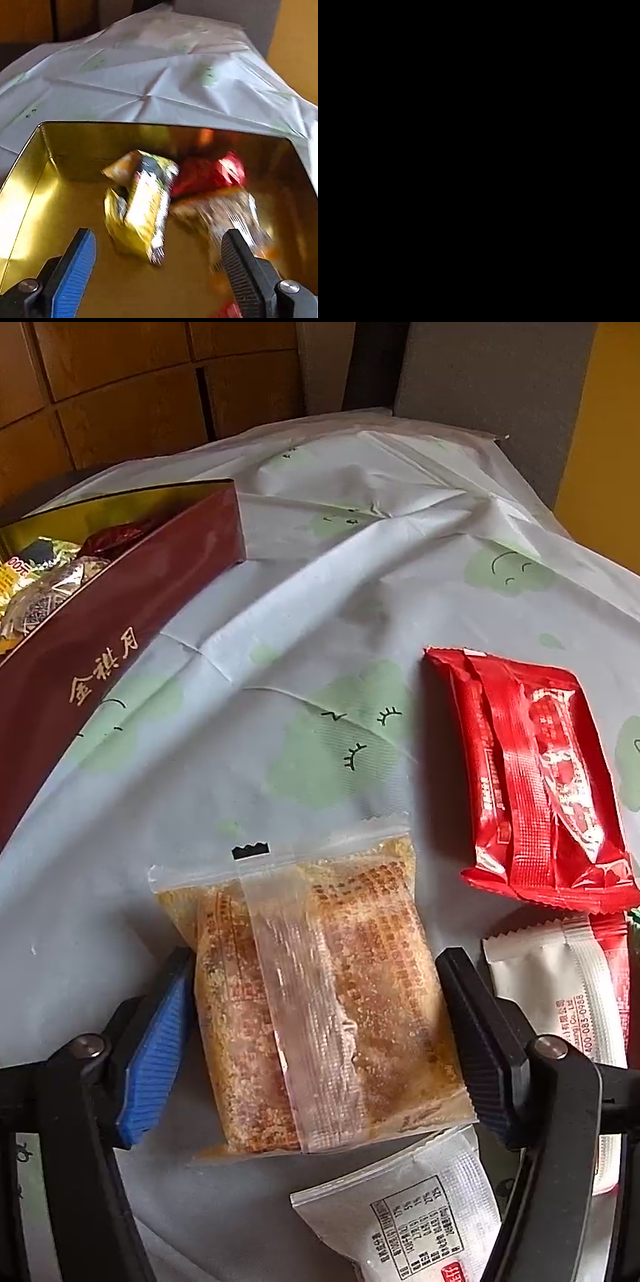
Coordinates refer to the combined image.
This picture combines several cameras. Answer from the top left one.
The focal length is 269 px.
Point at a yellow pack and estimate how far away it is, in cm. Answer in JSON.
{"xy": [140, 206], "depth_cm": 21.6}
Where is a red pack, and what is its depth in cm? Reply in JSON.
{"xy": [208, 173], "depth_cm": 25.3}
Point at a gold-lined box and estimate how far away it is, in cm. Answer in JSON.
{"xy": [25, 189], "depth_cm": 24.0}
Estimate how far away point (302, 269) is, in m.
0.208
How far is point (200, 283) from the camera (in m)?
0.204
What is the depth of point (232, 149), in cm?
28.0
